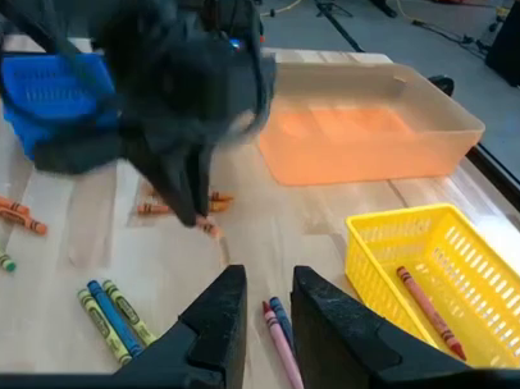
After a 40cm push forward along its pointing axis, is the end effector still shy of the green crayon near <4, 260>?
No

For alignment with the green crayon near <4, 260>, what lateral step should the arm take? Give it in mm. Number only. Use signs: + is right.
-199

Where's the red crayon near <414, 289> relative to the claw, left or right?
right

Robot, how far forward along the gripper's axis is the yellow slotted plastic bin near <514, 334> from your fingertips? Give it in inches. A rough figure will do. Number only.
7

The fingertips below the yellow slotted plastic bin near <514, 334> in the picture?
No

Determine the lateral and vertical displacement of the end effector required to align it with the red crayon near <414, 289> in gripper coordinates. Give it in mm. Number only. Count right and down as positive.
142, 126

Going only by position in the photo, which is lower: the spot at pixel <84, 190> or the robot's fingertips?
The robot's fingertips

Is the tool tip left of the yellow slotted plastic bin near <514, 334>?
Yes

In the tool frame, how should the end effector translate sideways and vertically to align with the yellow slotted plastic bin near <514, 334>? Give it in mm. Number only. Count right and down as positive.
202, 138

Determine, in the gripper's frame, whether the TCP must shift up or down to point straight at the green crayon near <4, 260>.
down

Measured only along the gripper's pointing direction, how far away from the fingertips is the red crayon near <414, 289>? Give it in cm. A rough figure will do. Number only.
22

